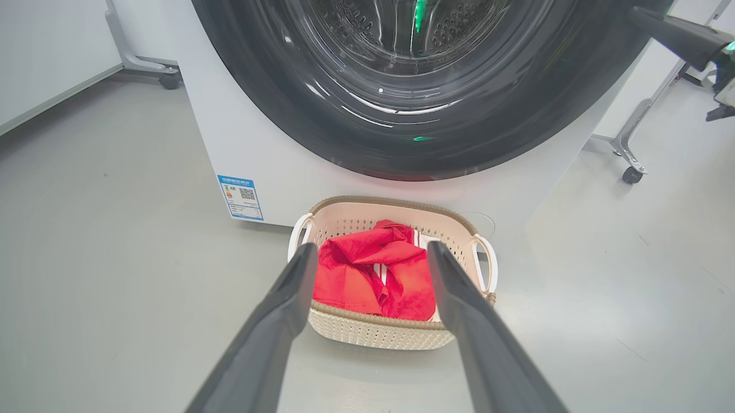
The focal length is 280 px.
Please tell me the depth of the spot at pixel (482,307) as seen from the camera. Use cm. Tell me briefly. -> Depth: 7.8 centimetres.
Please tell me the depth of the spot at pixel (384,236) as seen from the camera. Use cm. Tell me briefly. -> Depth: 45.4 centimetres.
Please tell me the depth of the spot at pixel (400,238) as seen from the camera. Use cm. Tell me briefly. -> Depth: 45.8 centimetres.
